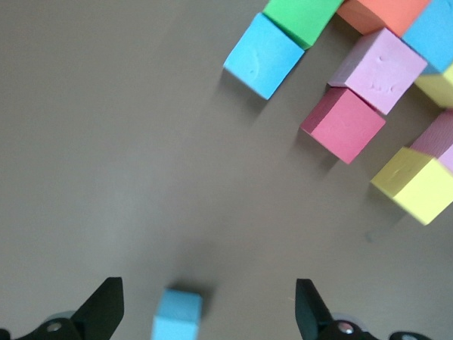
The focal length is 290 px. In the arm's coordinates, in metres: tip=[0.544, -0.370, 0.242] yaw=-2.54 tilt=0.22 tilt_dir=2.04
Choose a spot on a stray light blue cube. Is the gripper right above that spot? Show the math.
Stray light blue cube: at (177, 317)
Going straight down, the gripper lands at: (224, 176)
Offset right in the picture ~ -0.070 m
Offset up in the picture ~ -0.191 m
Picture right, in the arm's axes = (cos(yaw), sin(yaw)) = (cos(-2.54), sin(-2.54)) = (-0.824, -0.566)
Picture up, in the arm's axes = (-sin(yaw), cos(yaw)) = (0.566, -0.824)
Move = offset right * picture right + offset up * picture up = -0.070 * (-0.824, -0.566) + (-0.191) * (0.566, -0.824) = (-0.050, 0.197) m
Target = tip + move = (0.544, -0.370) + (-0.050, 0.197) = (0.494, -0.173) m
Length of the move = sqrt((-0.050)**2 + 0.197**2) = 0.203 m
Lined up (within 0.02 m)? 0.203 >= 0.02, so no
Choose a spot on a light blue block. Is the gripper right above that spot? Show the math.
Light blue block: at (265, 54)
Going straight down, the gripper lands at: (224, 176)
Offset right in the picture ~ 0.047 m
Offset up in the picture ~ 0.145 m
Picture right, in the arm's axes = (cos(yaw), sin(yaw)) = (cos(-2.54), sin(-2.54)) = (-0.824, -0.566)
Picture up, in the arm's axes = (-sin(yaw), cos(yaw)) = (0.566, -0.824)
Move = offset right * picture right + offset up * picture up = 0.047 * (-0.824, -0.566) + 0.145 * (0.566, -0.824) = (0.043, -0.146) m
Target = tip + move = (0.544, -0.370) + (0.043, -0.146) = (0.587, -0.516) m
Length of the move = sqrt(0.043**2 + (-0.146)**2) = 0.152 m
Lined up (within 0.02 m)? 0.152 >= 0.02, so no
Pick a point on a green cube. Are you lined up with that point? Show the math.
Green cube: at (302, 19)
Going straight down, the gripper lands at: (224, 176)
Offset right in the picture ~ 0.083 m
Offset up in the picture ~ 0.176 m
Picture right, in the arm's axes = (cos(yaw), sin(yaw)) = (cos(-2.54), sin(-2.54)) = (-0.824, -0.566)
Picture up, in the arm's axes = (-sin(yaw), cos(yaw)) = (0.566, -0.824)
Move = offset right * picture right + offset up * picture up = 0.083 * (-0.824, -0.566) + 0.176 * (0.566, -0.824) = (0.031, -0.192) m
Target = tip + move = (0.544, -0.370) + (0.031, -0.192) = (0.575, -0.562) m
Length of the move = sqrt(0.031**2 + (-0.192)**2) = 0.194 m
Lined up (within 0.02 m)? 0.194 >= 0.02, so no
